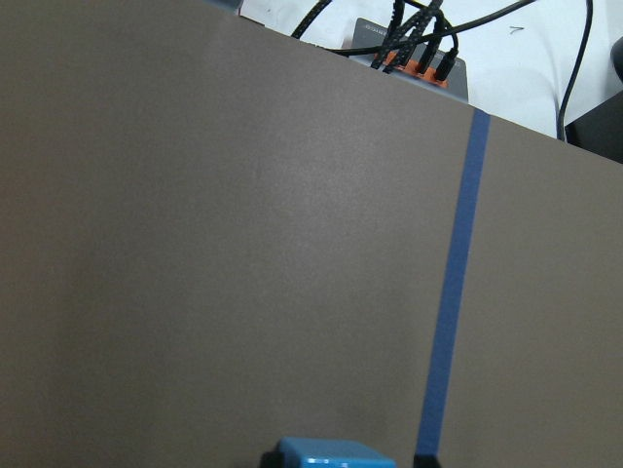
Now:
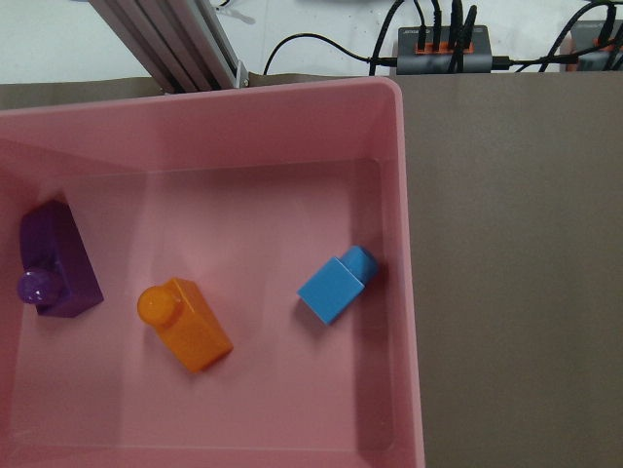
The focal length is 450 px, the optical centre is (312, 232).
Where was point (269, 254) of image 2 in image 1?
out of view
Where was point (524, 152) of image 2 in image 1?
[169, 137]
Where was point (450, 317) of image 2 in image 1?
out of view
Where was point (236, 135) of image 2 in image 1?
out of view
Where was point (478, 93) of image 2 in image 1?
[134, 15]
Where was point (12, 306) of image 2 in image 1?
out of view
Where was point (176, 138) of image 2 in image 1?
out of view
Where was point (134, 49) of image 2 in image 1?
out of view
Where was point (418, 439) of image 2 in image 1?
out of view
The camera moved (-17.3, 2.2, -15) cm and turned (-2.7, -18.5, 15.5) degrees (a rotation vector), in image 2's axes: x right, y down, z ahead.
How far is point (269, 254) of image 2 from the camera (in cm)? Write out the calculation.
Same point in image 1: out of view, so can't triangulate
Estimated depth: about 35.9 cm
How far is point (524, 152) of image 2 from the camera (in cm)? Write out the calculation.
Same point in image 1: (169, 137)
Lens distortion: small
Without the rotation = (169, 137) rotated by (2.7, 18.5, -15.5) degrees = (295, 141)
Shift in x = 295 - 524 = -229 px
Pixels from centre = 295 - 312 = -17 px
Depth = (focal length * move right - pixels from centre * move ahead) / shift = (450 * (-17.3) - (-17) * (-15)) / (-229) = (-7785 - 255) / (-229) = -8040 / (-229) = 35.1 cm
